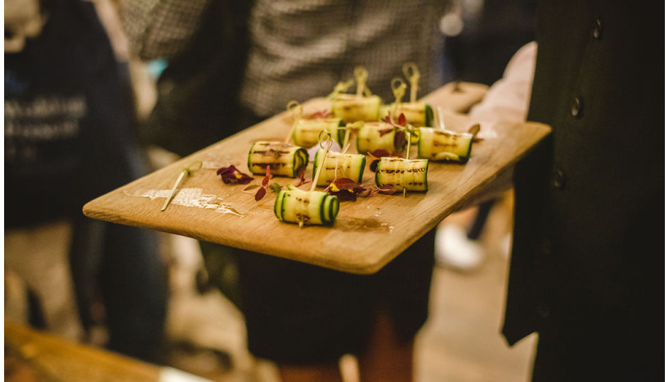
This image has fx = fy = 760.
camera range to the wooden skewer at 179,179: 564 mm.
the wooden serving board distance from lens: 509 mm.
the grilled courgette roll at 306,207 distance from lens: 501 mm.
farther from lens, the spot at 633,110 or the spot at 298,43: The spot at 298,43.
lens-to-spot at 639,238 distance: 558 mm.
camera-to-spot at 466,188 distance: 545 mm.
